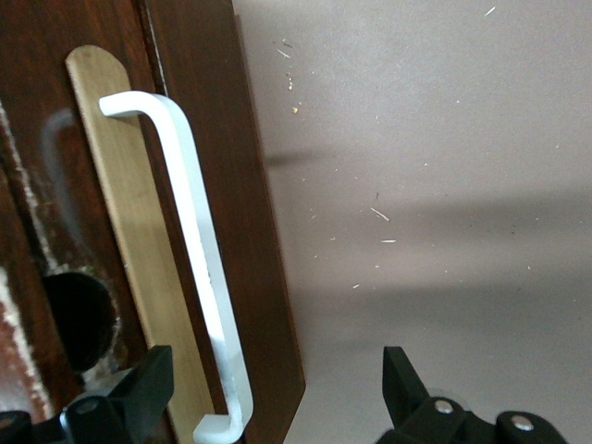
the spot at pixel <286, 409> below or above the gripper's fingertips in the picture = Below.
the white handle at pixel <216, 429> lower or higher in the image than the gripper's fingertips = Lower.
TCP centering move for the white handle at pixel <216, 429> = 0.029 metres to the left, 0.036 metres down.
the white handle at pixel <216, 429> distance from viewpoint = 0.172 metres.
